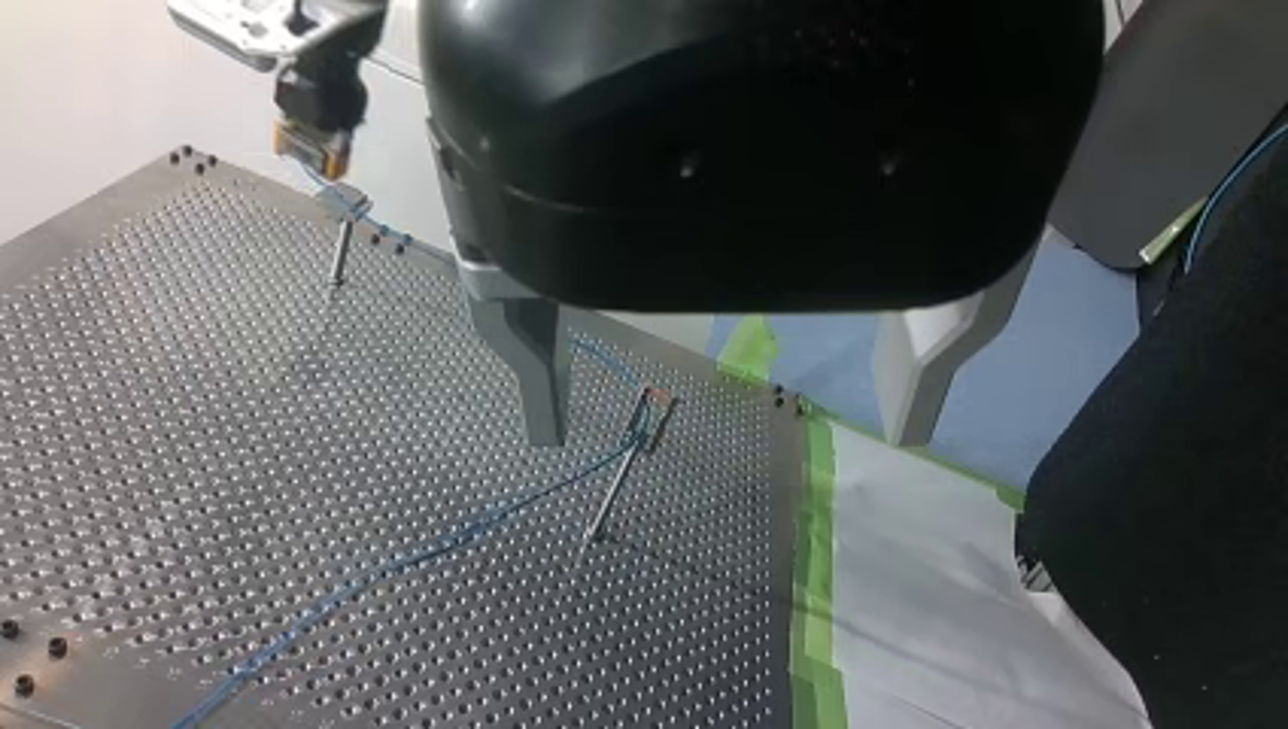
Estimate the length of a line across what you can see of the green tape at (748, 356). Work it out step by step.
True size: about 6.5 cm
Edges: (729, 339), (775, 356)
Size in the image = sqrt((775 - 729)^2 + (356 - 339)^2) = 49 px
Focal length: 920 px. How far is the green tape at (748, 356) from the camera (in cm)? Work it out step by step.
Distance from the camera = focal length * true size / size in the image = 920 * 6.5 / 49 = 122.0 cm
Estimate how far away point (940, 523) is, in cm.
108.9
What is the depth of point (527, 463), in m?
0.875
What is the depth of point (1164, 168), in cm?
143.4
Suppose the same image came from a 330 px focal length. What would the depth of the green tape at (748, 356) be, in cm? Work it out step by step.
Distance from the camera = focal length * true size / size in the image = 330 * 6.5 / 49 = 43.8 cm
